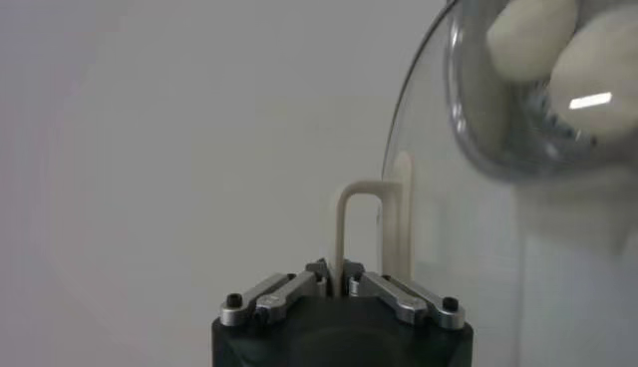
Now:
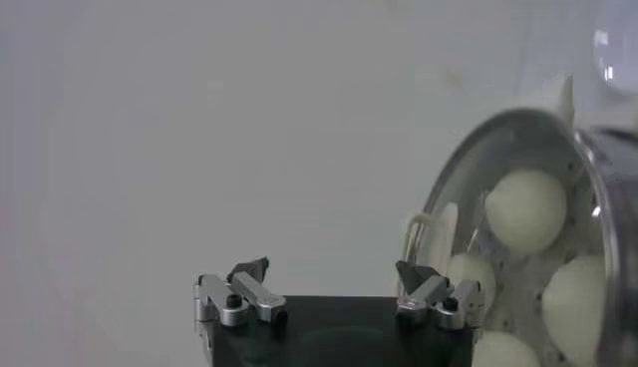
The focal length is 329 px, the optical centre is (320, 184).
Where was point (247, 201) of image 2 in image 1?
[231, 85]
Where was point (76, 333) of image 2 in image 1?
[93, 278]
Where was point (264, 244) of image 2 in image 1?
[265, 128]
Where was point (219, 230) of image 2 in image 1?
[210, 126]
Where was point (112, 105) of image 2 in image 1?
[42, 17]
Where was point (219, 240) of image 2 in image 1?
[213, 138]
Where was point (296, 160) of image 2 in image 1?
[273, 20]
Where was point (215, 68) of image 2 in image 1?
out of view
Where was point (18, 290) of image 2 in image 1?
[17, 249]
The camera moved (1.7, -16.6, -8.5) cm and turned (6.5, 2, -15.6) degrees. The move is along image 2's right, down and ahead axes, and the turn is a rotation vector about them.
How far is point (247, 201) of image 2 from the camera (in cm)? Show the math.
In image 1: (231, 85)
Lens distortion: small
Corrected for the turn = (231, 85) rotated by (-6.5, -2, 15.6) degrees = (246, 102)
Shift in y = 102 − 201 = -99 px
Pixels from centre = 102 − 184 = -82 px
Depth = (focal length × move down − pixels from centre × move ahead) ÷ shift = (329 × (-16.6) − (-82) × (-8.5)) ÷ (-99) = (-5461.4 − 697) ÷ (-99) = -6158.4 ÷ (-99) = 62.2 cm
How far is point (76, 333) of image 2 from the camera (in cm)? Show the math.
In image 1: (93, 278)
Lens distortion: small
Corrected for the turn = (93, 278) rotated by (-6.5, -2, 15.6) degrees = (45, 251)
Shift in y = 251 − 333 = -82 px
Pixels from centre = 251 − 184 = 67 px
Depth = (focal length × move down − pixels from centre × move ahead) ÷ shift = (329 × (-16.6) − 67 × (-8.5)) ÷ (-82) = (-5461.4 − (-569.5)) ÷ (-82) = -4891.9 ÷ (-82) = 59.7 cm
